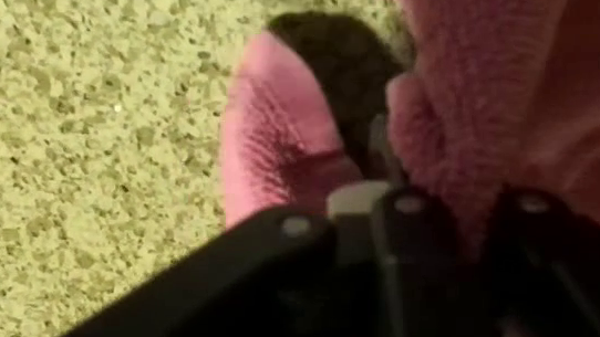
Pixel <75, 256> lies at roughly 31.8 centimetres from the camera.
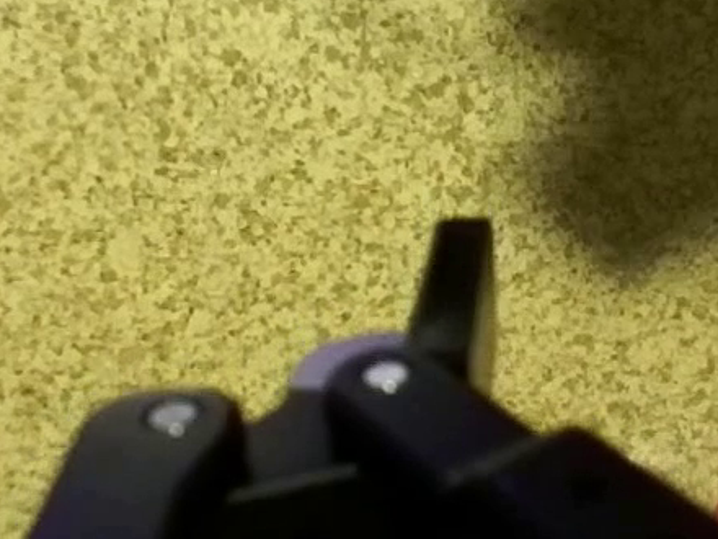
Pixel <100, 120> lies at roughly 54.9 centimetres from the camera.
